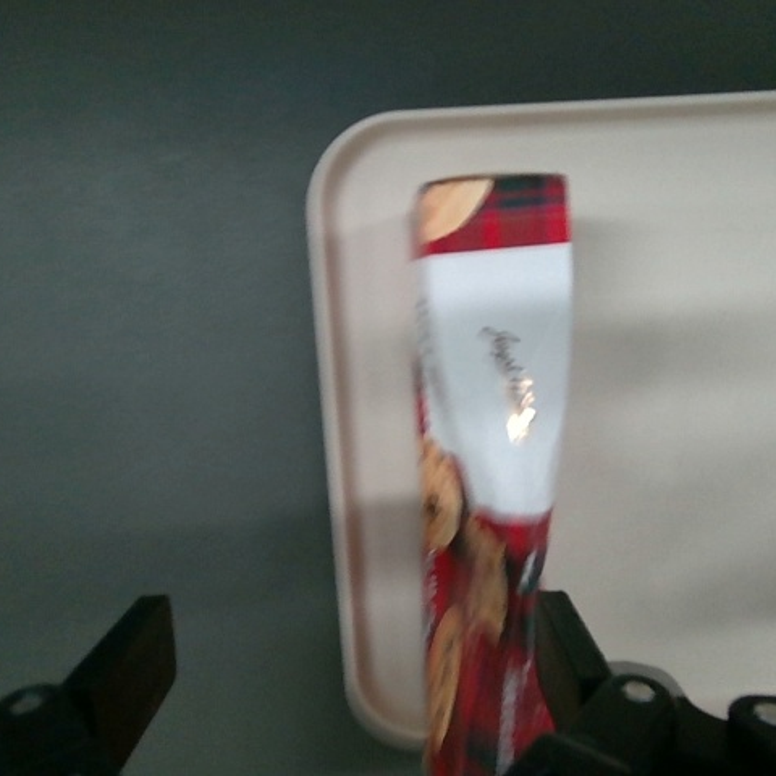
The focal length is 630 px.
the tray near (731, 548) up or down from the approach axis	down
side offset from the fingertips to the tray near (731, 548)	right by 16.2 cm
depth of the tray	27.8 cm
